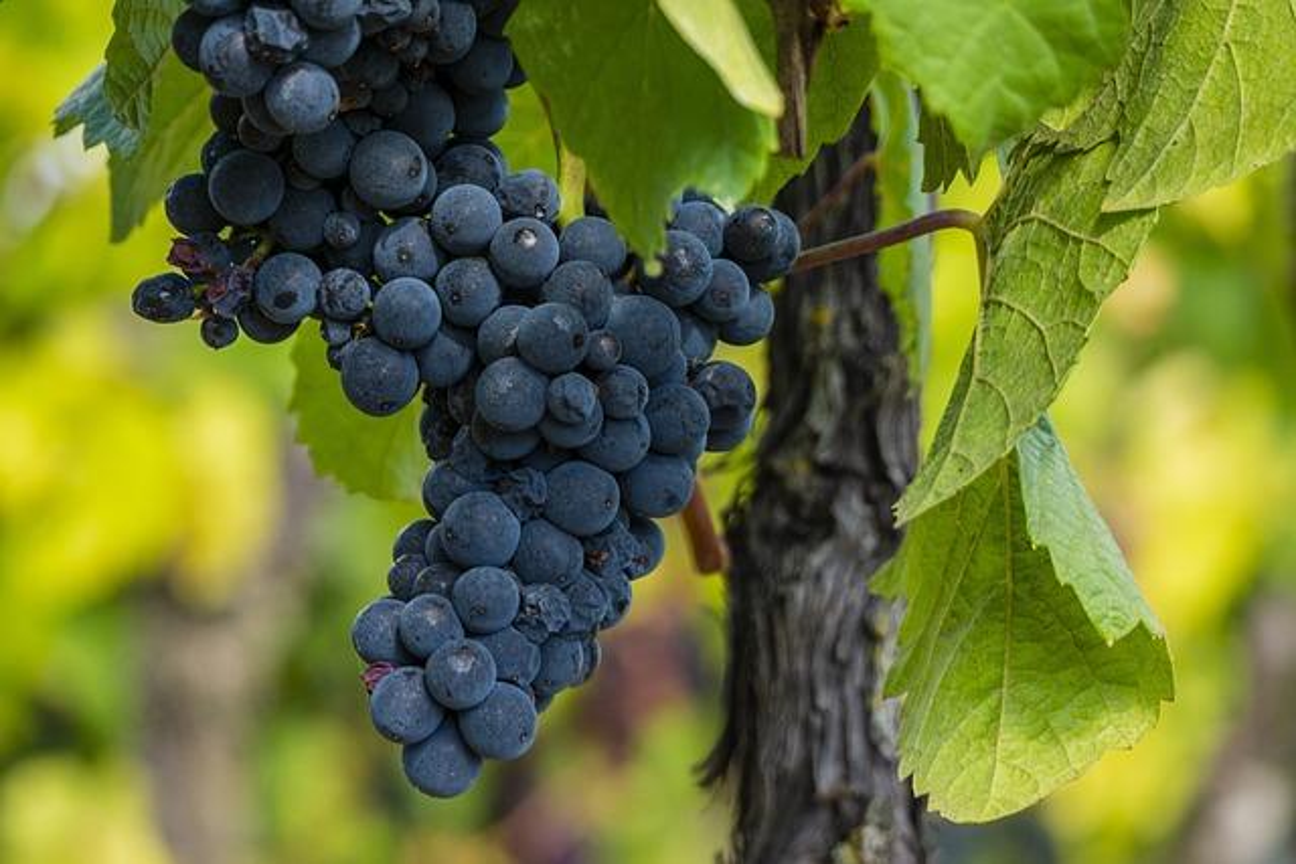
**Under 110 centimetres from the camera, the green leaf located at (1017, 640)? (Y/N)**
Y

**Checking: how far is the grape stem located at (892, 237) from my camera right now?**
62.2 centimetres

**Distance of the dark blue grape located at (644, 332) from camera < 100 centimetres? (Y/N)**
Y

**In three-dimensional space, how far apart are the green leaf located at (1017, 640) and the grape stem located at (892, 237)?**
9.4 centimetres

